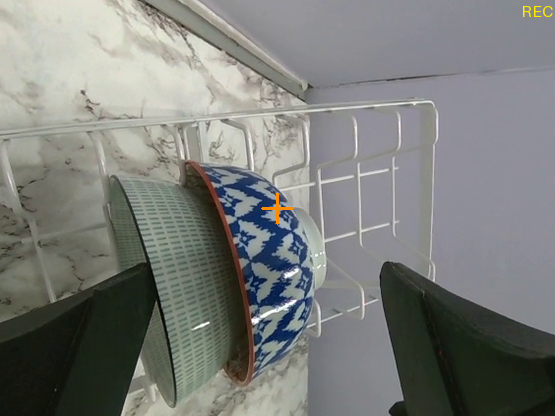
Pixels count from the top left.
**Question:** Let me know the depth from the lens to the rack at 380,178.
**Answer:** Maybe 0.676 m.

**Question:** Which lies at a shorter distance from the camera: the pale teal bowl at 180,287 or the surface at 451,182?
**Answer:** The pale teal bowl at 180,287, by the look of it.

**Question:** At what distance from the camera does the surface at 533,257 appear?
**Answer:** The surface at 533,257 sits about 0.581 m away.

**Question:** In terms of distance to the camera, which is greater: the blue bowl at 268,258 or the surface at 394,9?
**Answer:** The surface at 394,9 sits farther back.

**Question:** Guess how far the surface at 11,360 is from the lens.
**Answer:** Approximately 0.071 m.

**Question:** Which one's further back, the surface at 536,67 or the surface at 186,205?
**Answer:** The surface at 536,67 is the farther one.

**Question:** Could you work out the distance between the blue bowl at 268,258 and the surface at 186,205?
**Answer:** Somewhere around 0.042 m.

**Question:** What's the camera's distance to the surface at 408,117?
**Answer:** It's roughly 0.652 m from the lens.

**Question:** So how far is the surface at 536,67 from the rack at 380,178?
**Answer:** Looks like 0.281 m.

